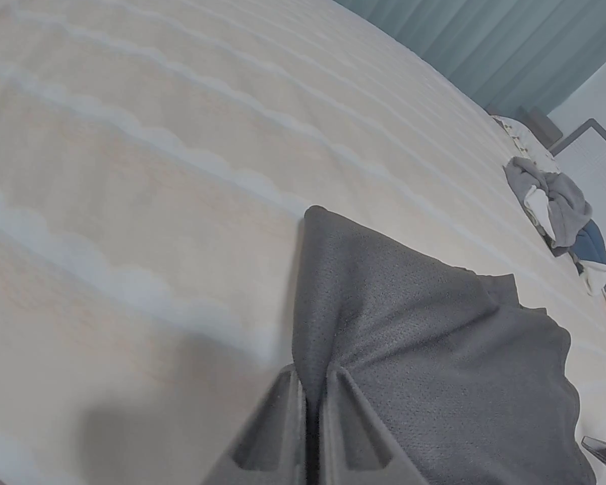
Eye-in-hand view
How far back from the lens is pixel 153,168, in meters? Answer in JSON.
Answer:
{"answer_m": 0.116}
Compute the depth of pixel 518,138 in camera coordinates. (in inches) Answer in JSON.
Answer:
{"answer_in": 37.2}
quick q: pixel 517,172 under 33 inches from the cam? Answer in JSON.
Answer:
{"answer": true}
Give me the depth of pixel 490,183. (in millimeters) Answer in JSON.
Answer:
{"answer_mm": 373}
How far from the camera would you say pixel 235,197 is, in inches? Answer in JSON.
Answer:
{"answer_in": 5.1}
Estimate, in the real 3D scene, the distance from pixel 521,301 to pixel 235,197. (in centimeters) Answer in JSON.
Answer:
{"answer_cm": 30.2}
